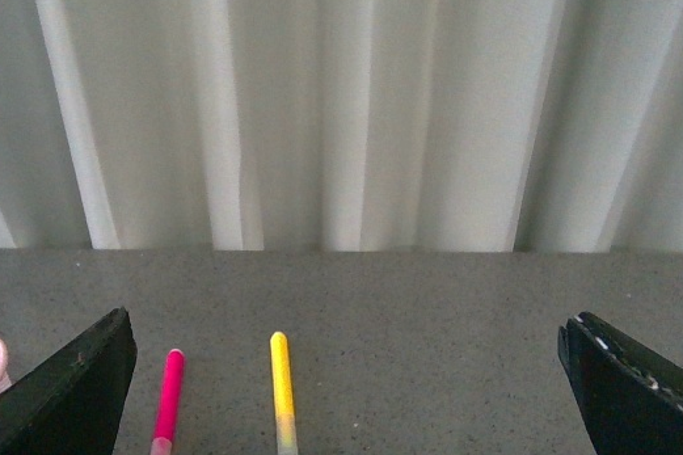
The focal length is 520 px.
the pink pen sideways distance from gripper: 11.6 centimetres left
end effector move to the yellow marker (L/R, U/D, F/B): 2.0 centimetres left, 28.2 centimetres down, 22.6 centimetres forward
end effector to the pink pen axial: 24.0 centimetres
